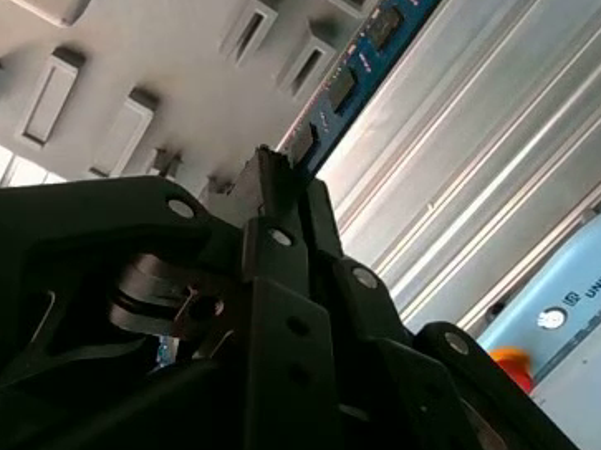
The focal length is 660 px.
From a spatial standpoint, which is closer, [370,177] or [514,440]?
[514,440]

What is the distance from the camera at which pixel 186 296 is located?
0.114 metres

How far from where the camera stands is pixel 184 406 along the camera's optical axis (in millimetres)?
81

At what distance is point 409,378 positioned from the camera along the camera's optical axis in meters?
0.100

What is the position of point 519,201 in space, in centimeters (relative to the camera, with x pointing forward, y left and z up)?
(42.3, -13.5, 1.5)

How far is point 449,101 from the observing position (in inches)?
15.25

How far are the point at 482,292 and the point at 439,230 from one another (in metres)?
0.059

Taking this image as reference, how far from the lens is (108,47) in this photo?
355 mm

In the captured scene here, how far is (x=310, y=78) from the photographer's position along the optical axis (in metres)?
0.352

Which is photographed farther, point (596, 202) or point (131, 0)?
point (596, 202)

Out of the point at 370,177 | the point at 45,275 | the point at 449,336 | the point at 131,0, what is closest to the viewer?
the point at 45,275

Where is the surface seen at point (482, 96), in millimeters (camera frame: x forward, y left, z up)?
(387, -103, 73)

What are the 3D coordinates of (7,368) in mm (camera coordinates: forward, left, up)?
(71, 33, -16)

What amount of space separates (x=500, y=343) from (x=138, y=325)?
36.4cm

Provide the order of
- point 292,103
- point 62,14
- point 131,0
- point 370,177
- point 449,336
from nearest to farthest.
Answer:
point 449,336, point 62,14, point 131,0, point 292,103, point 370,177

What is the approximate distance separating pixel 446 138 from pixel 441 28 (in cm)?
6.5

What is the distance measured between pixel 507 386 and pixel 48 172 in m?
0.344

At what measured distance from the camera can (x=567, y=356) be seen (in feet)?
1.464

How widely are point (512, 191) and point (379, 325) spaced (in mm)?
321

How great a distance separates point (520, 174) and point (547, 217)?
0.037 meters

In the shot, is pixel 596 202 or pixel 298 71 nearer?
pixel 298 71

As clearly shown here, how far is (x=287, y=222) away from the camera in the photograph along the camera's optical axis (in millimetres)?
141

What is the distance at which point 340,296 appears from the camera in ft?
0.413
